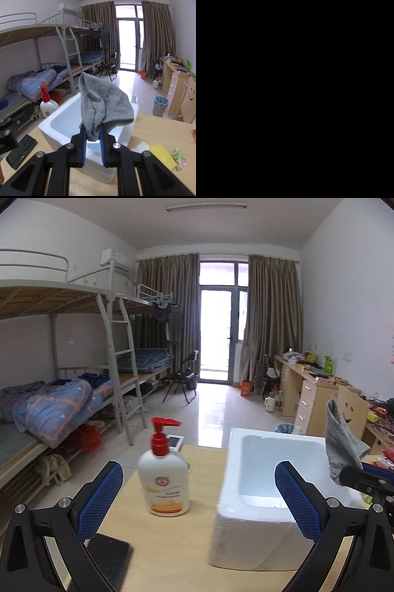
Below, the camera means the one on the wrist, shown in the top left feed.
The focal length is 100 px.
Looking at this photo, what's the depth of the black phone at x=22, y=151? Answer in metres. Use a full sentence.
The distance from the camera to the black phone at x=22, y=151 comes out to 0.25m.
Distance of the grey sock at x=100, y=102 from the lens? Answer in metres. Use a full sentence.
Seen from the camera, the grey sock at x=100, y=102 lies at a depth of 0.11m.
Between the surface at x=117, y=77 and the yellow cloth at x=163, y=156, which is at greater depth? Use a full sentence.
Measured from the camera, the farther of the surface at x=117, y=77 and the yellow cloth at x=163, y=156 is the surface at x=117, y=77.
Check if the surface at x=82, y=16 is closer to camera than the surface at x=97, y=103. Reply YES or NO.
NO
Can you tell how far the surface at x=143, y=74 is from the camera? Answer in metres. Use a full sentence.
The z-distance from the camera to the surface at x=143, y=74 is 2.71m.
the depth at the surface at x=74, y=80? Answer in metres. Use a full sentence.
The distance from the camera to the surface at x=74, y=80 comes out to 2.11m.
